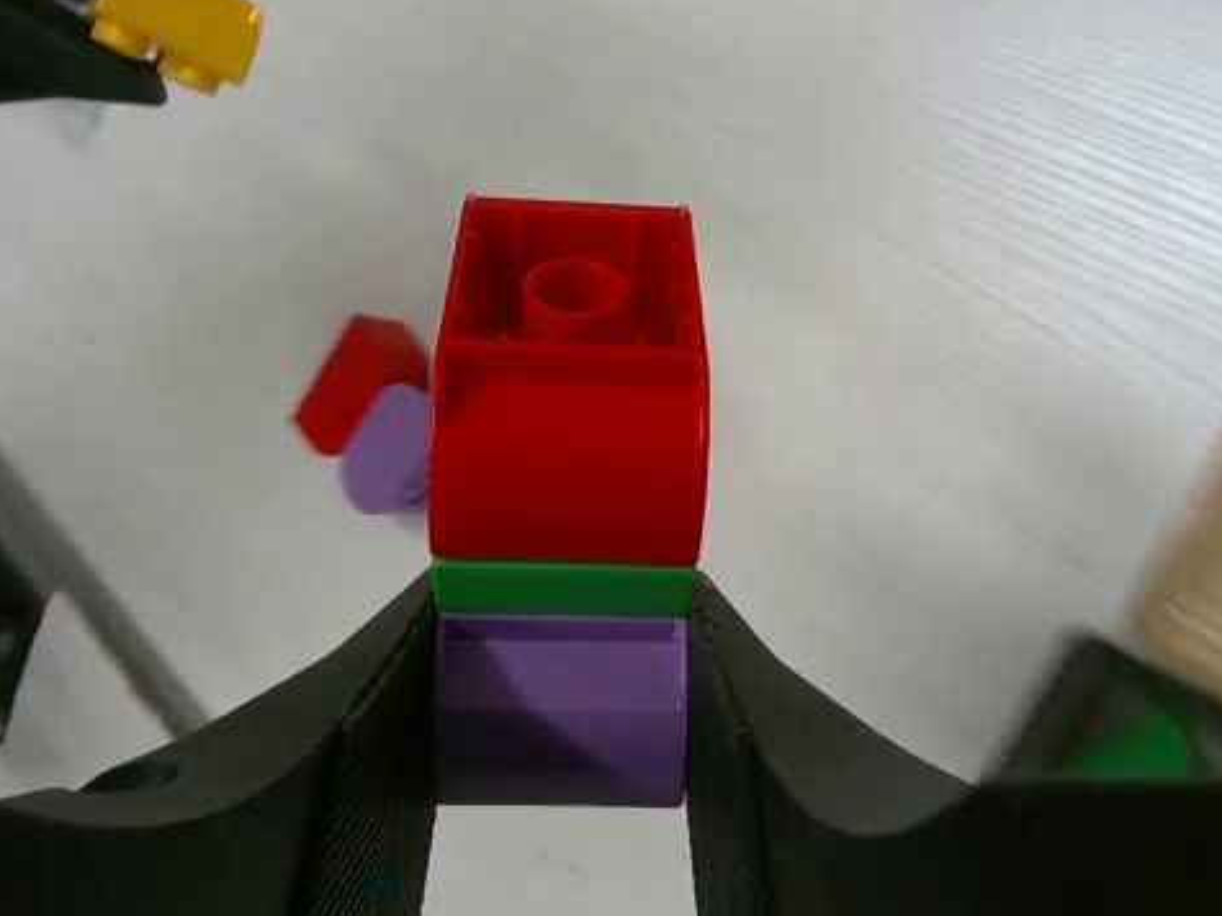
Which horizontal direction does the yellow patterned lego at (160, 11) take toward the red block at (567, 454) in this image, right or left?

Right

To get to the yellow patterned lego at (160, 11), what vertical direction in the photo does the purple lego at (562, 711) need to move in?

Up

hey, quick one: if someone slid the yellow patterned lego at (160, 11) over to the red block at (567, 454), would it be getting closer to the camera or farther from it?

Closer

